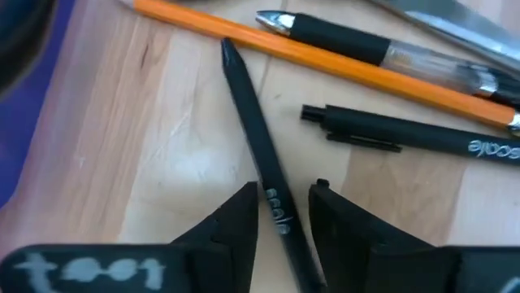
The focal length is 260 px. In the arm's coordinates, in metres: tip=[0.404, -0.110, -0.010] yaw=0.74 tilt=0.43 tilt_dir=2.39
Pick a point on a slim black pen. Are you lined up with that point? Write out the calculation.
Slim black pen: at (259, 159)
Spot straight below the gripper: (285, 194)
Error right in the image ≈ -0.011 m
Error up in the image ≈ 0.014 m
Image right, in the arm's axes = (cos(yaw), sin(yaw)) = (cos(0.74), sin(0.74)) = (0.738, 0.674)
Image up, in the arm's axes = (-sin(yaw), cos(yaw)) = (-0.674, 0.738)
Move = error right × image right + error up × image up = -0.011 × (0.738, 0.674) + 0.014 × (-0.674, 0.738) = (-0.018, 0.003) m
Target = tip + move = (0.404, -0.110) + (-0.018, 0.003) = (0.386, -0.107) m
Distance to move = √((-0.018)² + 0.003²) = 0.018 m
Lined up (within 0.02 m)? 0.018 < 0.02, so yes
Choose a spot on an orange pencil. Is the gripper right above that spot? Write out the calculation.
Orange pencil: at (341, 72)
Spot straight below the gripper: (285, 194)
Error right in the image ≈ 0.021 m
Error up in the image ≈ 0.047 m
Image right, in the arm's axes = (cos(yaw), sin(yaw)) = (cos(0.74), sin(0.74)) = (0.738, 0.674)
Image up, in the arm's axes = (-sin(yaw), cos(yaw)) = (-0.674, 0.738)
Move = error right × image right + error up × image up = 0.021 × (0.738, 0.674) + 0.047 × (-0.674, 0.738) = (-0.016, 0.049) m
Target = tip + move = (0.404, -0.110) + (-0.016, 0.049) = (0.388, -0.061) m
Distance to move = √((-0.016)² + 0.049²) = 0.052 m
Lined up (within 0.02 m)? 0.052 ≥ 0.02, so no
